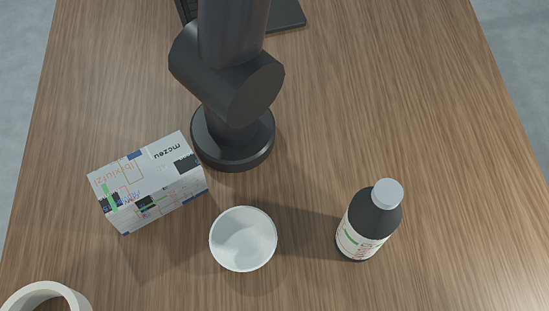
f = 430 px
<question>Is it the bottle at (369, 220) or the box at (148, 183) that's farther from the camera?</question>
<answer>The box.</answer>
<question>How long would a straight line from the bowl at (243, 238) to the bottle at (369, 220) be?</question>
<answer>194 mm.</answer>
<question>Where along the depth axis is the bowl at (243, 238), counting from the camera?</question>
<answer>575 mm.</answer>
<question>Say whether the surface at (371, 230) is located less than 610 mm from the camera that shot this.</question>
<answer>Yes.</answer>
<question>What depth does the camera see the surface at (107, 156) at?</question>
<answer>632 mm.</answer>
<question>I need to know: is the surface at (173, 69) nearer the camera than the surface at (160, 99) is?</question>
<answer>Yes.</answer>
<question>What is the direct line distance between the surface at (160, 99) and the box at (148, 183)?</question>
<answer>198 mm.</answer>
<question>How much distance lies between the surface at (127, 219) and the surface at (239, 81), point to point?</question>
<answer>237 mm.</answer>
